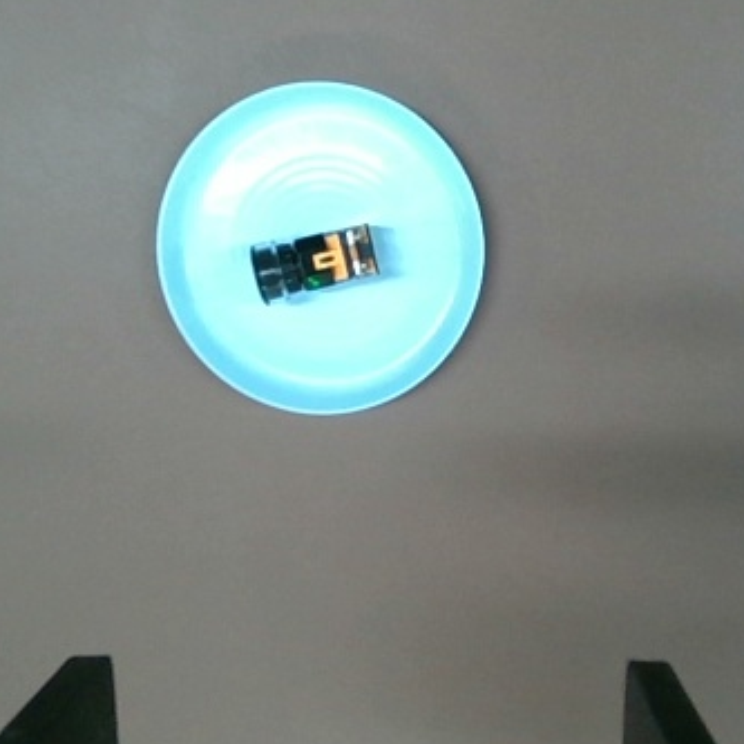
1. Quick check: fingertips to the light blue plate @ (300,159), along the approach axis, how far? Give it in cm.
Estimated 33.8 cm.
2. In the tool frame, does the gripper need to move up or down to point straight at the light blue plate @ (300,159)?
Go up.
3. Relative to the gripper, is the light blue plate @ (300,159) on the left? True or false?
true
